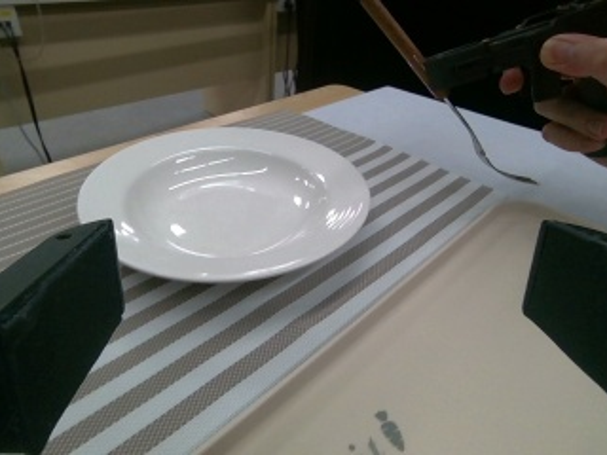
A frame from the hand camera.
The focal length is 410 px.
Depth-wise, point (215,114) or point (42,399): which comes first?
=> Point (42,399)
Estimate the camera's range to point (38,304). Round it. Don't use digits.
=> Six centimetres
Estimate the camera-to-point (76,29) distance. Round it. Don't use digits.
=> One hundred thirty centimetres
